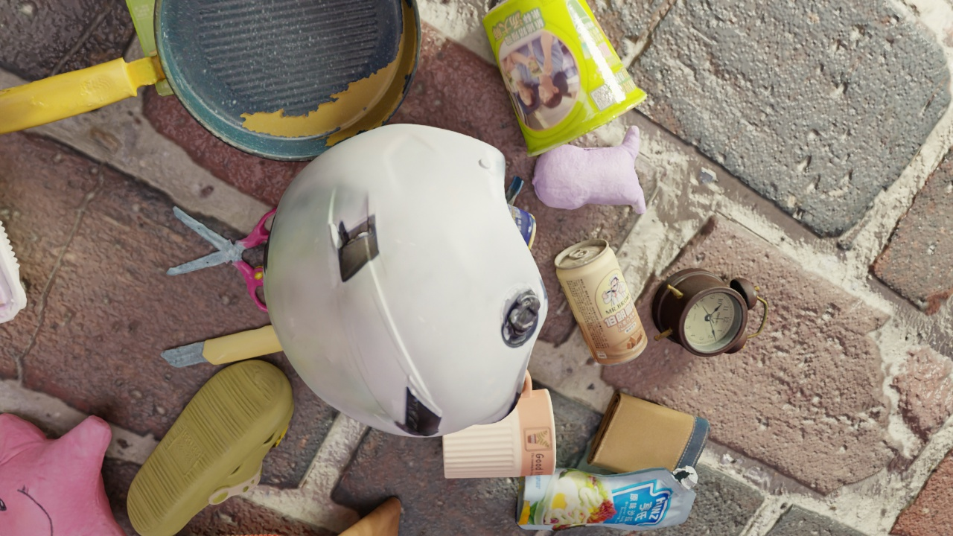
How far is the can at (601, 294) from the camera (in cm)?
66.7
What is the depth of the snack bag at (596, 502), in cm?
73.0
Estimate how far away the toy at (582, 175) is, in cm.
63.8
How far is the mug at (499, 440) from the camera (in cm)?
66.8
